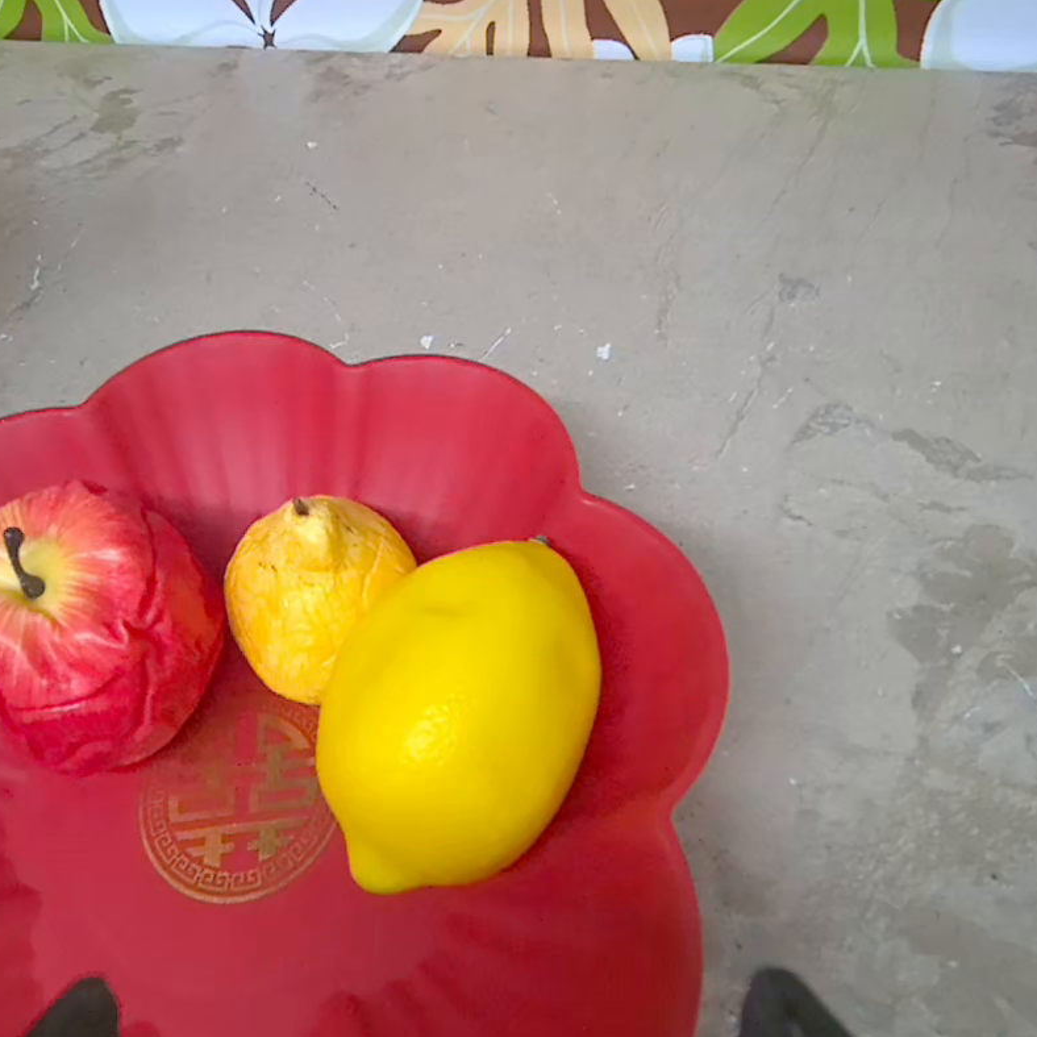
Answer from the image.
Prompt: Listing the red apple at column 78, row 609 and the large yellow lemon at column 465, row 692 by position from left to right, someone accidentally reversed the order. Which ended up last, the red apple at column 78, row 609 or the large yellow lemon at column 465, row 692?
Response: the red apple

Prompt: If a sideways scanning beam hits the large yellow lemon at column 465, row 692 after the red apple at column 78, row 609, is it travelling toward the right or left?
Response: right

